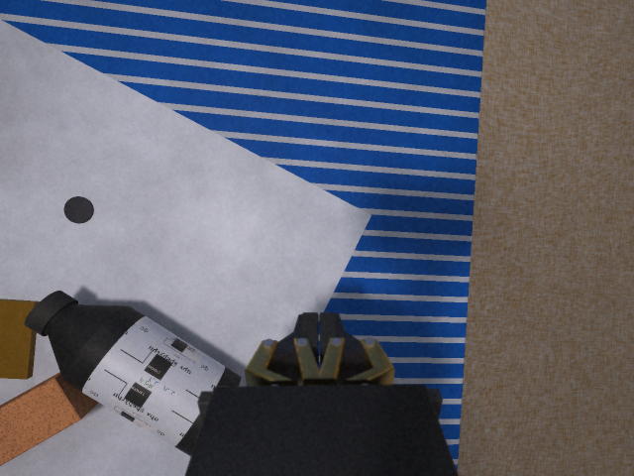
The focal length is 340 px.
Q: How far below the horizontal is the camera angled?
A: 83 degrees
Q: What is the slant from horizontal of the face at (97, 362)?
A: 8 degrees
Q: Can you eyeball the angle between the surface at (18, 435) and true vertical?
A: 90 degrees
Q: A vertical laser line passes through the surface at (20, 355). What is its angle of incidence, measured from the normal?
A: 0 degrees
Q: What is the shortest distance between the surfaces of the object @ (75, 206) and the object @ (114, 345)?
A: 6 centimeters
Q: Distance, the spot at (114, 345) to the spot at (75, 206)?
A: 12 centimeters
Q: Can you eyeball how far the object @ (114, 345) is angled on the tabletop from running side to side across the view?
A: 35 degrees
